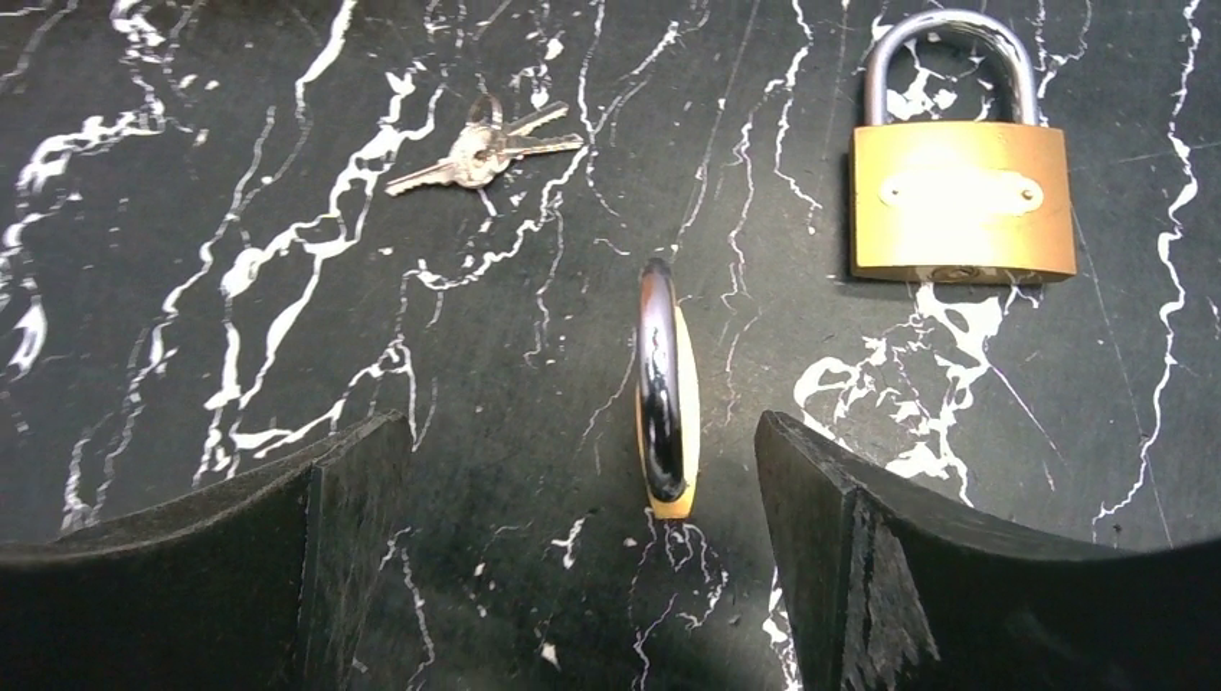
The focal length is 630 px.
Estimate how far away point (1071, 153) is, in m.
0.214
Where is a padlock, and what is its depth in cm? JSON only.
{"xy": [959, 183], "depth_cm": 19.9}
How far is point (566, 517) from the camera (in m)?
0.206
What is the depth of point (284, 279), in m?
0.234
